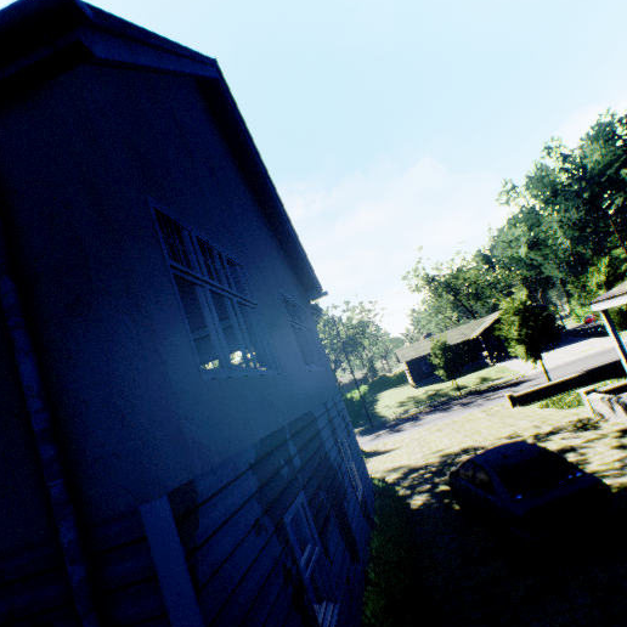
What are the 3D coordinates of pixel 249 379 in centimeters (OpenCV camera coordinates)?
(-84, 88, 512)

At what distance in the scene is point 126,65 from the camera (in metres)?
3.82

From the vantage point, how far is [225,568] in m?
3.01

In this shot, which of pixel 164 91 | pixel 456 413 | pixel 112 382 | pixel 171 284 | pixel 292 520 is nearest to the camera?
pixel 112 382

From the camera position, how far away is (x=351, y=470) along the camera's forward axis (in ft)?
33.0

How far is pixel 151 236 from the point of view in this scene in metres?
4.02

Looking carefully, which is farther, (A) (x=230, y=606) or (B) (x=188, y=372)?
(B) (x=188, y=372)

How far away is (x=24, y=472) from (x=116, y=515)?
78 centimetres

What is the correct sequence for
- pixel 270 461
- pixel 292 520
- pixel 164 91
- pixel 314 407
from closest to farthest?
pixel 270 461
pixel 164 91
pixel 314 407
pixel 292 520

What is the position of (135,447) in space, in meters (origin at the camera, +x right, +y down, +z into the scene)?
(-1.21, 0.92, 2.65)

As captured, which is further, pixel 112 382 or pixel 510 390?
pixel 510 390

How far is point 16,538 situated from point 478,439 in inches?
685

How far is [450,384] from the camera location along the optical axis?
45577mm

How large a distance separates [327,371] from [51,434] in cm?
932

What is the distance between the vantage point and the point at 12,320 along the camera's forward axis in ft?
9.18

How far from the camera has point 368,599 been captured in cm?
621

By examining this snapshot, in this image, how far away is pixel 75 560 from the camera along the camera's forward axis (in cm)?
249

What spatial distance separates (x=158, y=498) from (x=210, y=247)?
386 centimetres

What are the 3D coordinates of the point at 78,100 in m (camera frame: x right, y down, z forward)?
(-2.12, -1.91, 3.68)

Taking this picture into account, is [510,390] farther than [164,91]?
Yes

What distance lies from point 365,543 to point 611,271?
28.4 meters

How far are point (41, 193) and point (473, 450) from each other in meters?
16.1

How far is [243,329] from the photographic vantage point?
5.80m
